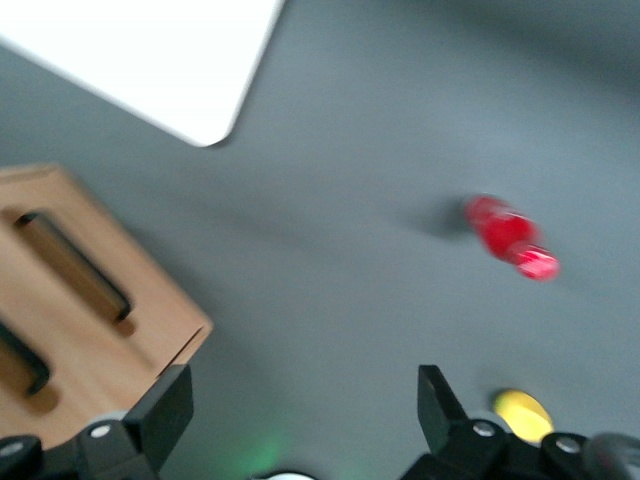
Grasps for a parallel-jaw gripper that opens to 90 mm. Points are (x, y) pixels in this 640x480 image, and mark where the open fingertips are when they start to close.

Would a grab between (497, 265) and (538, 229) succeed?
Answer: Yes

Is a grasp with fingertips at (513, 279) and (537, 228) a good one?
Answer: Yes

